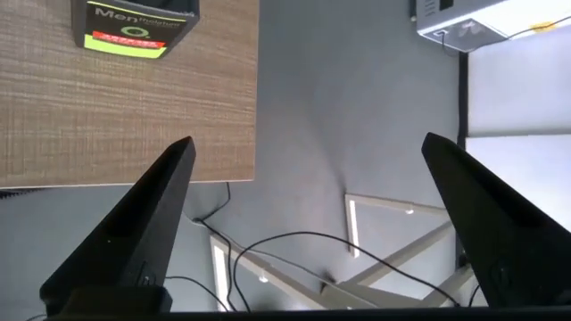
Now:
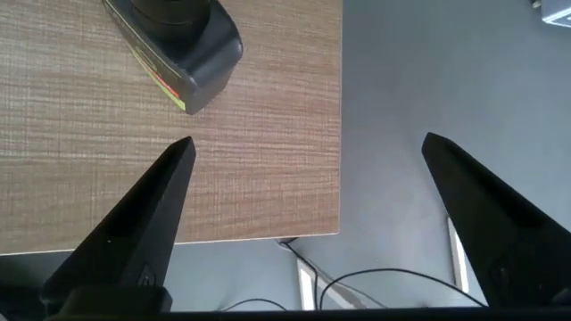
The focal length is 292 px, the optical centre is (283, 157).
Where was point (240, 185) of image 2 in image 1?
[167, 133]
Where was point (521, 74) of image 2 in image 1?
[402, 74]
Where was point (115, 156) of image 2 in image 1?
[36, 96]
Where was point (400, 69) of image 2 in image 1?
[308, 58]
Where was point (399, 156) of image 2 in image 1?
[306, 138]
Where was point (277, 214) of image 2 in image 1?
[200, 161]
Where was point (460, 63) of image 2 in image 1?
[358, 59]
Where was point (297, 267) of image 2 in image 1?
[210, 244]
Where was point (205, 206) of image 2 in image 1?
[133, 151]
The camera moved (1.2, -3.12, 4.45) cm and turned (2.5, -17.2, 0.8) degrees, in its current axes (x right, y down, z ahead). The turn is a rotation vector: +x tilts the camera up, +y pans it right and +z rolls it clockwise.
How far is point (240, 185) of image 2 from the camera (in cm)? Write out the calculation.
Match in image 1: (167, 133)
Lens distortion: small
With the camera's turn undone = (167, 133) rotated by (-2.5, 17.2, -0.8) degrees = (260, 148)
Shift in y = 148 − 185 = -37 px
Pixels from centre = 148 − 157 = -9 px
Depth = (focal length × move down − pixels from centre × move ahead) ÷ shift = (292 × (-3.12) − (-9) × 4.45) ÷ (-37) = (-911.04 − (-40.05)) ÷ (-37) = -870.99 ÷ (-37) = 23.5 cm
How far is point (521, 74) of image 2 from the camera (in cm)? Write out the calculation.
Match in image 1: (402, 74)
Lens distortion: small
With the camera's turn undone = (402, 74) rotated by (-2.5, 17.2, -0.8) degrees = (519, 70)
Shift in y = 70 − 74 = -4 px, too small to triangulate
Depth by eye ≈ 151.9 cm
